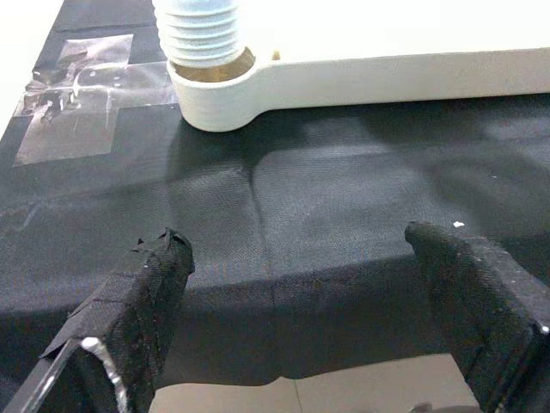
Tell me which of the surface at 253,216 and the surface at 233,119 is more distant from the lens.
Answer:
The surface at 233,119
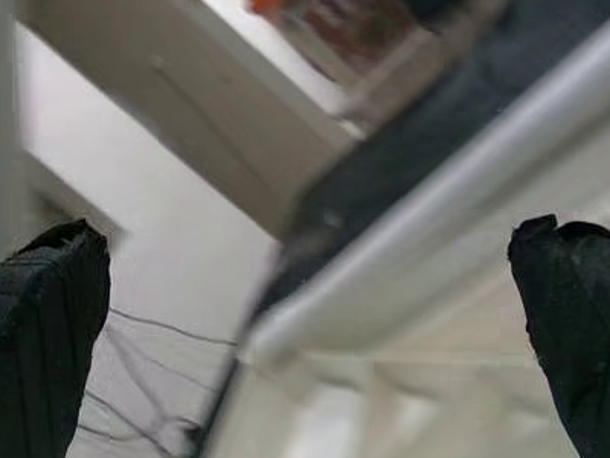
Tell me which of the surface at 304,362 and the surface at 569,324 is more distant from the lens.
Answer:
The surface at 304,362
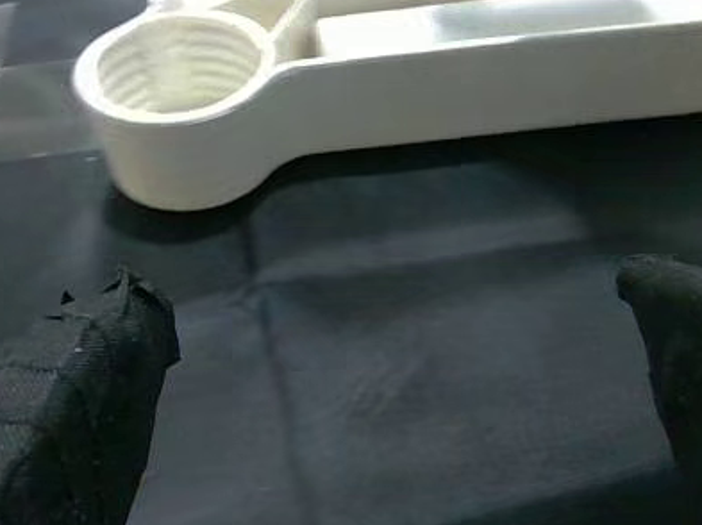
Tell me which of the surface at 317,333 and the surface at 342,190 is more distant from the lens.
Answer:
The surface at 342,190
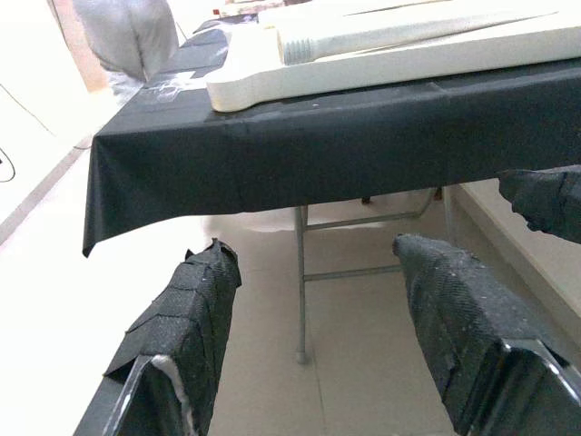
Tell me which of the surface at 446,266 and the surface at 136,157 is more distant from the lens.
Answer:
The surface at 136,157
